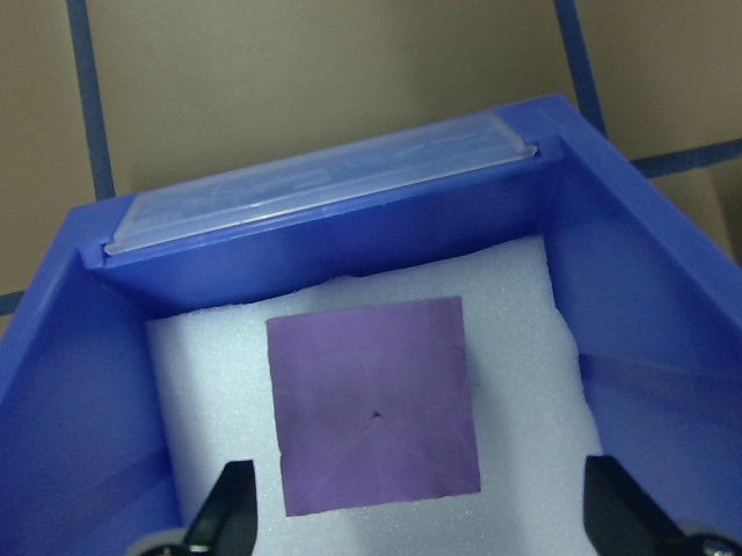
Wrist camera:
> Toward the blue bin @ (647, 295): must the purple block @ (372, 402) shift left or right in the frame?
Right
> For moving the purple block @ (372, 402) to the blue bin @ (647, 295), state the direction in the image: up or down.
Up
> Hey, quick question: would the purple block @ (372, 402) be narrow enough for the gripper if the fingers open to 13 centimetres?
Yep
